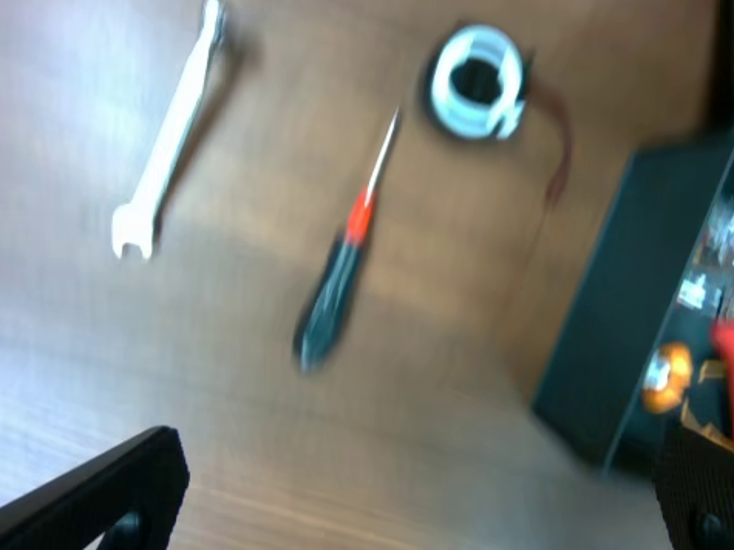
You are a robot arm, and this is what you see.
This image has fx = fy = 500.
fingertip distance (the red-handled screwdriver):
18.4 centimeters.
